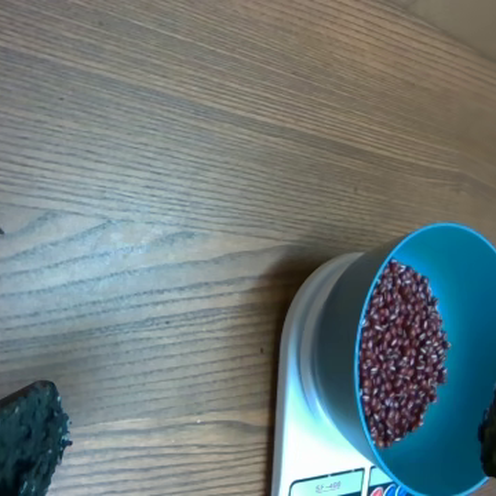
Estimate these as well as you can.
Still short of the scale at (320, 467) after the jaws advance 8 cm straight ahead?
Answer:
Yes
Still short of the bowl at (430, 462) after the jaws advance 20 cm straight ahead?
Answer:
No
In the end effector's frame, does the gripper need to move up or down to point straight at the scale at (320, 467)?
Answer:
Move down.
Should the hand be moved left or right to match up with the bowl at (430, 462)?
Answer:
Confirmed: right.
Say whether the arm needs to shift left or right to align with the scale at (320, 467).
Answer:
The scale at (320, 467)? right.
